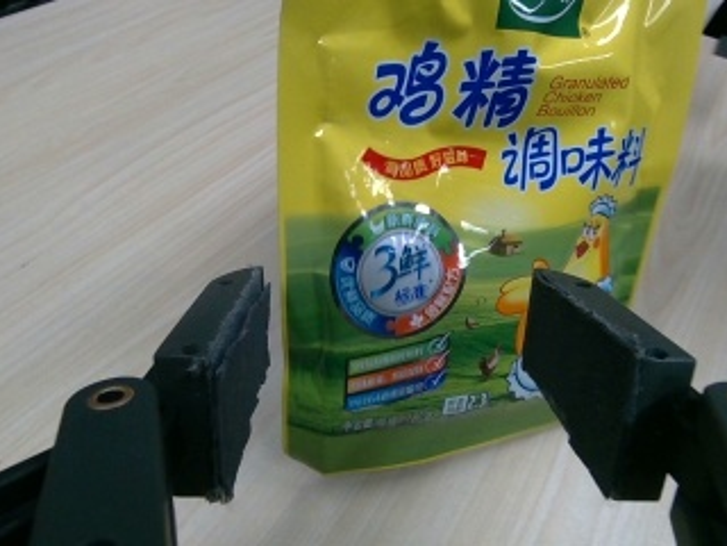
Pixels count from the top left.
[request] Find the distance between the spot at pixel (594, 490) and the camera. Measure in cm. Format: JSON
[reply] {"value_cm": 20.3}
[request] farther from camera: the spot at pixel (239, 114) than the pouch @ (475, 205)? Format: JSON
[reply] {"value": true}
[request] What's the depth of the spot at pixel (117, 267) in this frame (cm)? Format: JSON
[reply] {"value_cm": 25.2}
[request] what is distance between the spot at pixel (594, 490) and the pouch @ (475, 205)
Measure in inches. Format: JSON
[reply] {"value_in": 5.3}
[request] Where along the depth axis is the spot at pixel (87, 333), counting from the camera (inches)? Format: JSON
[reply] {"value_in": 9.0}
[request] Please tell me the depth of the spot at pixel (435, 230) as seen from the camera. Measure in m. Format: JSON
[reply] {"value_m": 0.152}
